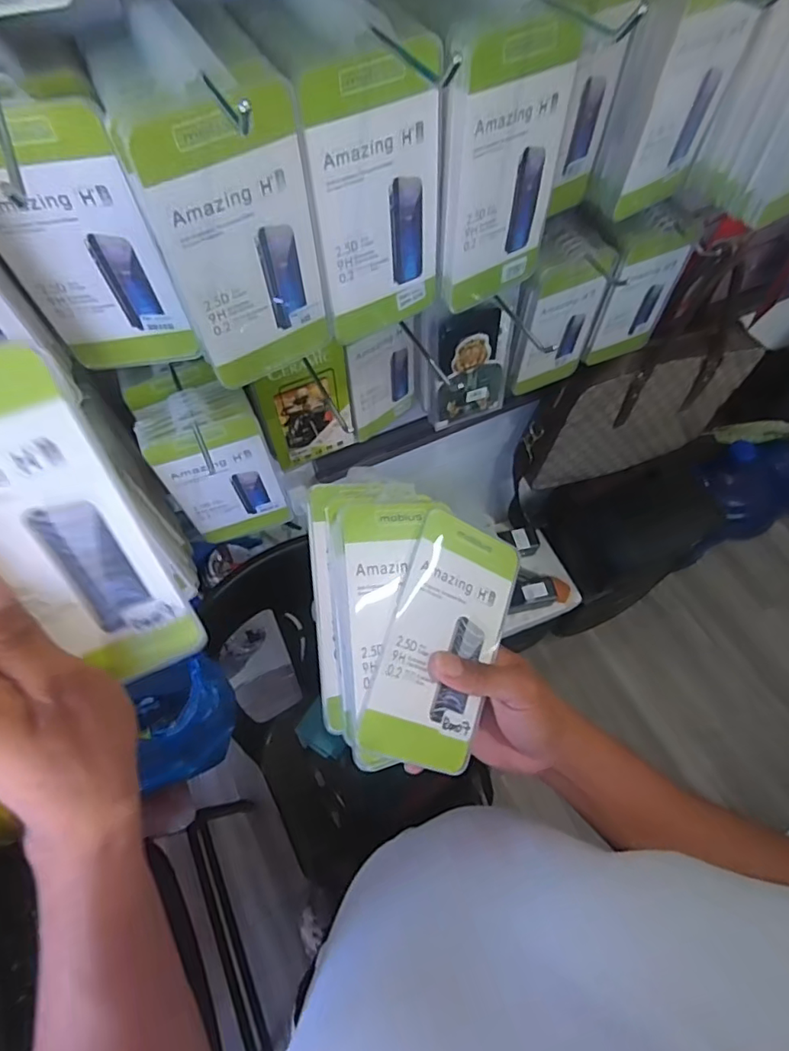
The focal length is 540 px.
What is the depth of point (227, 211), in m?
0.315
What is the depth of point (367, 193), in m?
0.336
